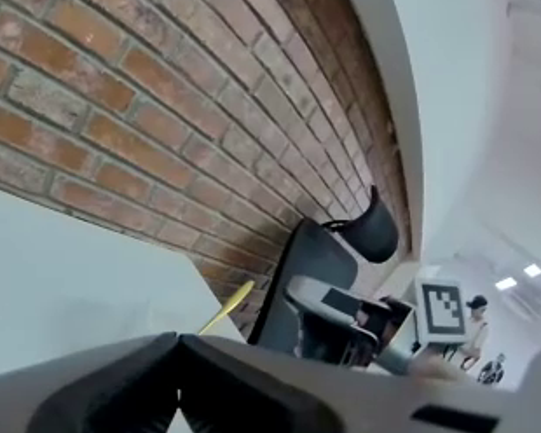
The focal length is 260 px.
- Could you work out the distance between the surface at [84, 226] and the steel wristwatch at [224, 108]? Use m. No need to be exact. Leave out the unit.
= Can't see any steel wristwatch
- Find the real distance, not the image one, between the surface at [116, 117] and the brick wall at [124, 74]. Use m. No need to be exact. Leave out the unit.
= 0.07
